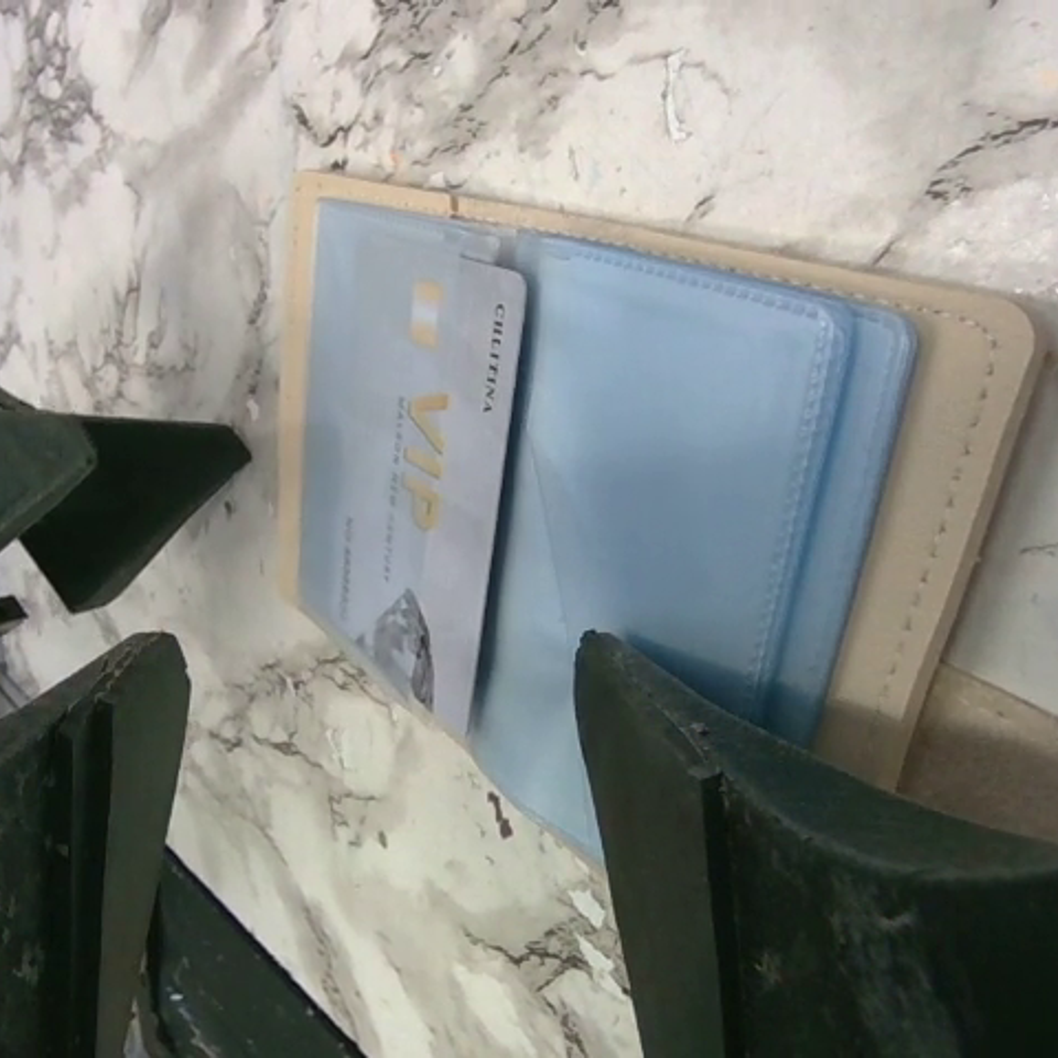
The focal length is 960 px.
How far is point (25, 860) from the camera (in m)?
0.089
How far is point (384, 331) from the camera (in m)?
0.185
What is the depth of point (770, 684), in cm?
12.2
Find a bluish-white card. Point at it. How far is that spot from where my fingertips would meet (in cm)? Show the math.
Where the fingertips would meet: at (379, 656), depth ≈ 14.9 cm
Bluish-white card: at (417, 309), depth ≈ 17.4 cm
Forward = object depth - fingertip depth = 17.4 - 14.9 = 2.5 cm
Right of the fingertips ≈ 0.6 cm
Down from the fingertips ≈ -6.0 cm
Distance = √(forward² + right² + down²) = √(2.5² + 0.6² + (-6.0)²) = 6.5 cm
